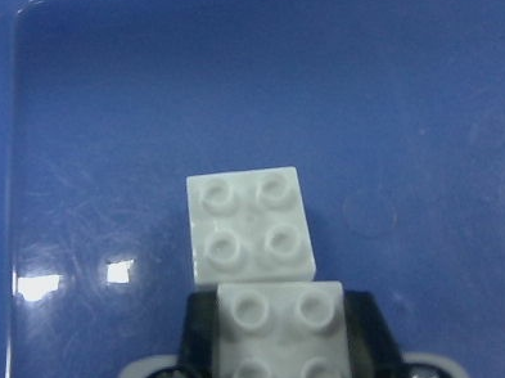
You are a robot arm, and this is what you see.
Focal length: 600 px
The fingertips would draw level with the block at <249, 226> after a forward move of 0.6 centimeters.
I need to move sideways to line up with the block at <249, 226>, and the move is 0.8 centimeters to the left.
The up/down offset of the block at <249, 226> from the tool axis, in the end effector's frame, is 2.7 centimeters up.
